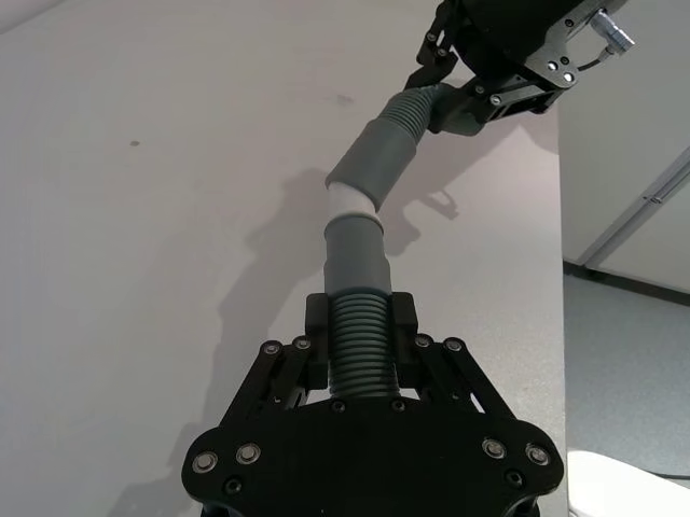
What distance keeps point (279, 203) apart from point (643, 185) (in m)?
1.07

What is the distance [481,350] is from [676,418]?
4.120 feet

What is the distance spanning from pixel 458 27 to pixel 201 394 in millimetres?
236

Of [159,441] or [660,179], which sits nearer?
[159,441]

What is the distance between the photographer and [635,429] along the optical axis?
1.08 meters

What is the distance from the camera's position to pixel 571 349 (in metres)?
1.20

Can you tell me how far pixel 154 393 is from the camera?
205 mm

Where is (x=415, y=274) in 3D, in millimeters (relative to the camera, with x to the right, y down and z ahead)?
(49, 9, 291)

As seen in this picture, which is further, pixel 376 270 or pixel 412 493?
pixel 376 270

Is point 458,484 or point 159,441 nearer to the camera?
point 458,484

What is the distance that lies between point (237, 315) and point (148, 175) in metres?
0.13

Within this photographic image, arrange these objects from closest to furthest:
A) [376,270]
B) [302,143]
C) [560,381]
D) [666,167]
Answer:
1. [376,270]
2. [560,381]
3. [302,143]
4. [666,167]

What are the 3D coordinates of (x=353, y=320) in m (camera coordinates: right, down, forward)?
(0.003, 0.022, 0.159)

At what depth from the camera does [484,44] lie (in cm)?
22.1

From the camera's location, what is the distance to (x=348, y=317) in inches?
6.31

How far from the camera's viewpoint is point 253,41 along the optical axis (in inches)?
18.49

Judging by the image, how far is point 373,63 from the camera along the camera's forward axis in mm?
492

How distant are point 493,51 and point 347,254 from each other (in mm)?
139

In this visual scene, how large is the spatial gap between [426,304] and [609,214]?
3.557 ft

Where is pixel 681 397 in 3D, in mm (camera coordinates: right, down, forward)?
(963, 393, 1197)

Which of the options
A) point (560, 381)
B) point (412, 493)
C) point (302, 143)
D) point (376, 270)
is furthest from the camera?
point (302, 143)

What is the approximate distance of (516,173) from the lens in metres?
0.38

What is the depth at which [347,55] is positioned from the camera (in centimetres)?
49.0
